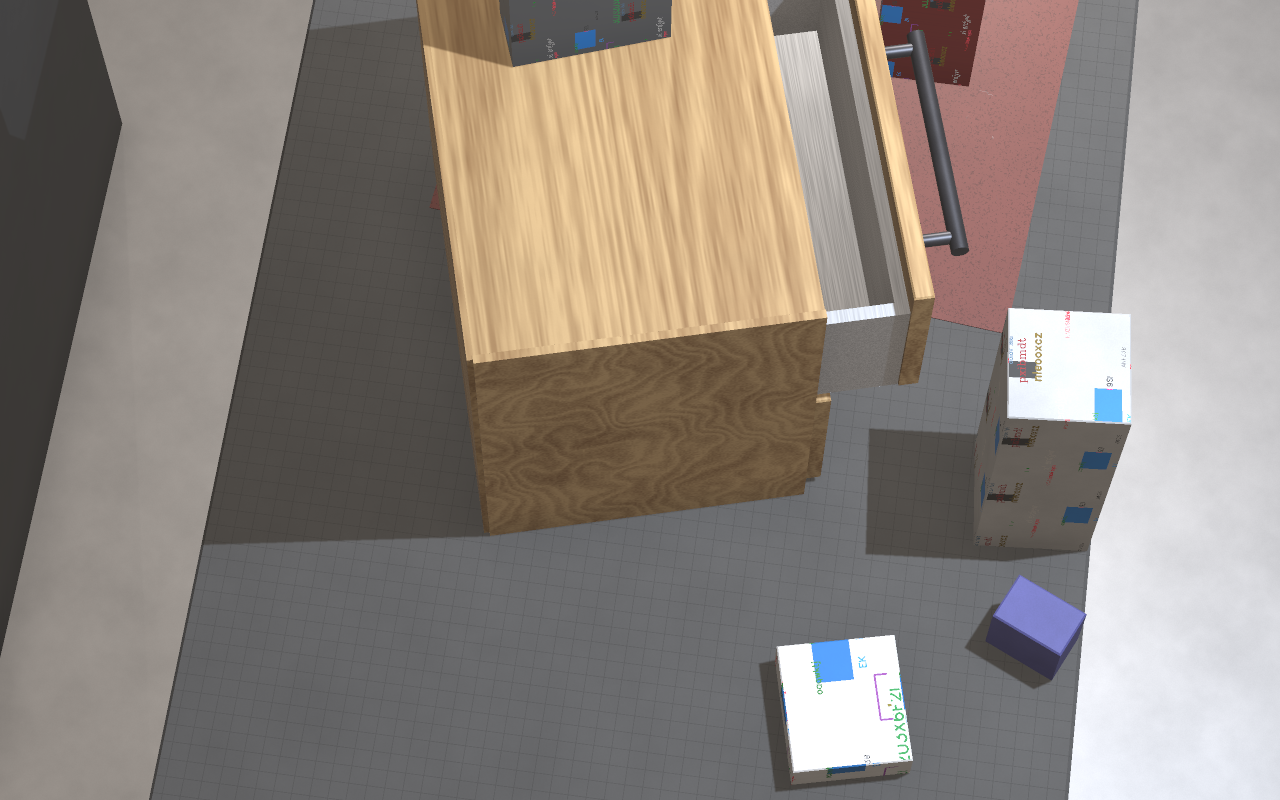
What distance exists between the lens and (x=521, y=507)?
6.735 ft

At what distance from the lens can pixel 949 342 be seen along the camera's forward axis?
2145 millimetres

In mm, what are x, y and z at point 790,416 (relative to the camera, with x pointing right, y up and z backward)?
(90, -10, -1984)

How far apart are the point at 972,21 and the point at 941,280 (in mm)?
169

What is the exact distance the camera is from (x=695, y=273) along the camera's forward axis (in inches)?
73.80

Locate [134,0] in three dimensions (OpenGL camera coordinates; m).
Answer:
(-0.463, 0.366, -3.043)

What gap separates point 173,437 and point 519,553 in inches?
33.45

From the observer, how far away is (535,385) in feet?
6.200

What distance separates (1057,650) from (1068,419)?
0.176 metres

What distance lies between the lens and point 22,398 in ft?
9.006

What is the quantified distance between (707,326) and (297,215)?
422 millimetres

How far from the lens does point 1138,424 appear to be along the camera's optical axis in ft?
9.435

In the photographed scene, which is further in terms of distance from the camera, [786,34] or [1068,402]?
[786,34]

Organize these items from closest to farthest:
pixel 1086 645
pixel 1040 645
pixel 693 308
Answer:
pixel 693 308
pixel 1040 645
pixel 1086 645

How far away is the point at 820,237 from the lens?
202.3 cm

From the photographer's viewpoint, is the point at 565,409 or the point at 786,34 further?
the point at 786,34

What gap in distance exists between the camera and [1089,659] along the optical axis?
2788 mm

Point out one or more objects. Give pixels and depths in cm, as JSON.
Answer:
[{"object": "box", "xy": [843, 709], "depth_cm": 201.7}]
